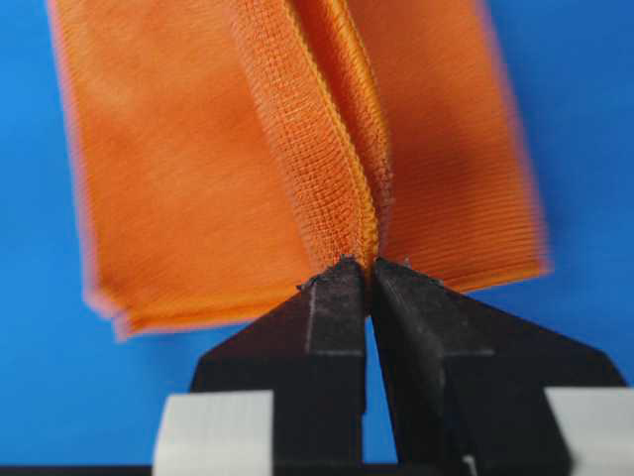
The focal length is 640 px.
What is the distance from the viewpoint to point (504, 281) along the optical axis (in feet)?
0.739

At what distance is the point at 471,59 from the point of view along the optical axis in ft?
0.776

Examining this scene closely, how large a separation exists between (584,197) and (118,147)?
0.580 feet

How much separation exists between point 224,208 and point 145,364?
0.067m

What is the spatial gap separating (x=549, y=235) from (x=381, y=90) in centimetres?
8.3

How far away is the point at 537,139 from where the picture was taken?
0.805ft

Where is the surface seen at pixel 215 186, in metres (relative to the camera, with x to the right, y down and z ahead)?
(-0.036, -0.022, 0.238)

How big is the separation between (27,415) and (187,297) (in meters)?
0.079

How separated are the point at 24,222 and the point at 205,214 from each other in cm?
7.6

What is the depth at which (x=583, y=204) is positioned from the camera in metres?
0.242

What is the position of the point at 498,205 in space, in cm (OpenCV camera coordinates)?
(6.6, -1.5, 22.9)

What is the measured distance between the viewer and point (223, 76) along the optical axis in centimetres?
24.4

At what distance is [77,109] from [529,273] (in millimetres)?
178

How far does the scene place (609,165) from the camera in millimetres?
243

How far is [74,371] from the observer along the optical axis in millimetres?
247

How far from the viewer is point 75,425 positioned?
0.245 metres

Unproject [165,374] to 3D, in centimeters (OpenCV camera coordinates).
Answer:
(-5.6, 4.8, 24.4)

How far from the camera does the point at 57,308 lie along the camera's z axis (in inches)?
9.81
